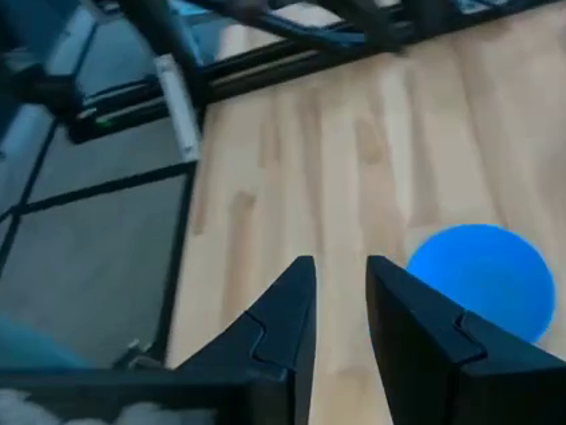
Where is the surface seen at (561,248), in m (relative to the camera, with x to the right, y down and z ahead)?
(0.254, 0.033, 0.381)

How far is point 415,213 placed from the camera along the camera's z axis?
45.9cm

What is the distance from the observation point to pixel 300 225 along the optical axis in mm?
512

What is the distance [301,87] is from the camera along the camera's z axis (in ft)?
2.076

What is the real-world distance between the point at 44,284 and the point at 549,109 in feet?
6.545

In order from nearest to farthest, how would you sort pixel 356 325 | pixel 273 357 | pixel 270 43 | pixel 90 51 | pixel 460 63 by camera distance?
pixel 273 357 → pixel 356 325 → pixel 460 63 → pixel 270 43 → pixel 90 51

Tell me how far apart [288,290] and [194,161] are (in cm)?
58.0

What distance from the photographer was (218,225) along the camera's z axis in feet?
1.845

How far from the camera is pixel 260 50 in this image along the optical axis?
68.2cm

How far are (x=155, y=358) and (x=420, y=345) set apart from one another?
0.456 meters

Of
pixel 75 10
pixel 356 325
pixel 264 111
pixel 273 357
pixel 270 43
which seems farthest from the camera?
pixel 75 10

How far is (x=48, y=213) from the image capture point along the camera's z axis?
7.085 ft

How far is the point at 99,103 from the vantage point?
76.7 centimetres

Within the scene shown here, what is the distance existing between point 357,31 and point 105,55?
8.294 ft

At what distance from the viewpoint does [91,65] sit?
2732mm

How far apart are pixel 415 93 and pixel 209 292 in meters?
0.354

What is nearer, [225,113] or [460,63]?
[460,63]

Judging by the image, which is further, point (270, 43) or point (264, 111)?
point (270, 43)

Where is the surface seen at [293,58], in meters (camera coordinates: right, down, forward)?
(0.017, -0.231, 0.649)

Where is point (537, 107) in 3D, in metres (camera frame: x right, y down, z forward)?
(0.280, -0.115, 0.460)

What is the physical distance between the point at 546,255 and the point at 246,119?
1.410 ft

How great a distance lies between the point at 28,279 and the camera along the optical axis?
6.458 feet

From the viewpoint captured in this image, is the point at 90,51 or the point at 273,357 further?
the point at 90,51
